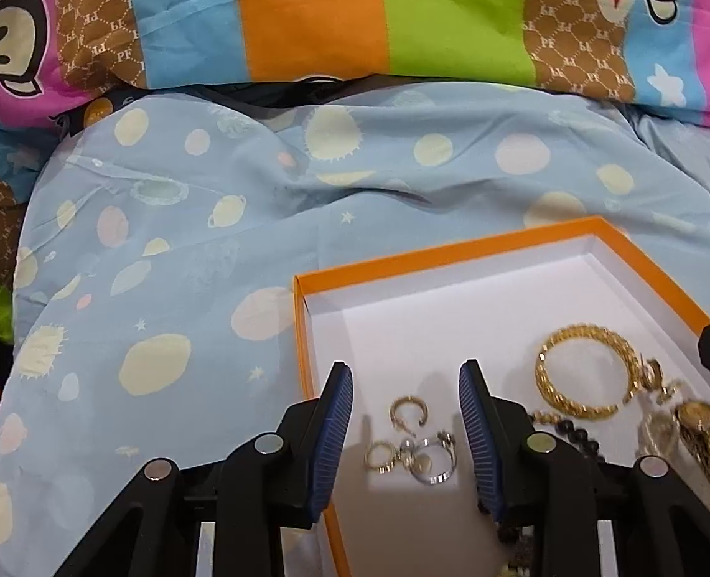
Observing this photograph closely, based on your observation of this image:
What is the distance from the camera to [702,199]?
0.782 feet

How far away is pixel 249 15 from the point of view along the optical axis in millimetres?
281

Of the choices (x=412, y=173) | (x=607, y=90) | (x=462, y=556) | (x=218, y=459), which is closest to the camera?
(x=462, y=556)

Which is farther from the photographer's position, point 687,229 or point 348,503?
point 687,229

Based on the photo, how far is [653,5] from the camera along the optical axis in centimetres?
25.2

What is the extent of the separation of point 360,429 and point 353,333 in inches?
2.37

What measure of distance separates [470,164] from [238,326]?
0.706 ft

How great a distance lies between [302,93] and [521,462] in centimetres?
42.8

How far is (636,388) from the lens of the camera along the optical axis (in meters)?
0.150

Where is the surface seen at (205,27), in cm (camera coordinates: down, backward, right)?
(-24.8, -29.0, -15.5)

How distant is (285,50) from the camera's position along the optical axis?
11.90 inches

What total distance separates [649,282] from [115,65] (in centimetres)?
52.5

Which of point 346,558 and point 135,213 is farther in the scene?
point 135,213

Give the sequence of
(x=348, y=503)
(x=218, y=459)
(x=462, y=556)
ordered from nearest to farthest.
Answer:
(x=462, y=556)
(x=348, y=503)
(x=218, y=459)

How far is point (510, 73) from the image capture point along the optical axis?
1.023 ft

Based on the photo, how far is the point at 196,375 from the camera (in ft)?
0.663

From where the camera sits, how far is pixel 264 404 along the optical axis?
0.598 ft

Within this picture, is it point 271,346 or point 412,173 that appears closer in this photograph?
point 271,346

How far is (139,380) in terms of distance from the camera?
20.3 cm

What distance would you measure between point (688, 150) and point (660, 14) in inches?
7.26

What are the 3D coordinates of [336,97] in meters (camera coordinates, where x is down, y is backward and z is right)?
(-0.203, -0.374, -0.024)

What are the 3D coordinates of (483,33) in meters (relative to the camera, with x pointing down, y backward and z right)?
(-0.252, -0.301, 0.119)

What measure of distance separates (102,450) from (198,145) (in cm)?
30.1
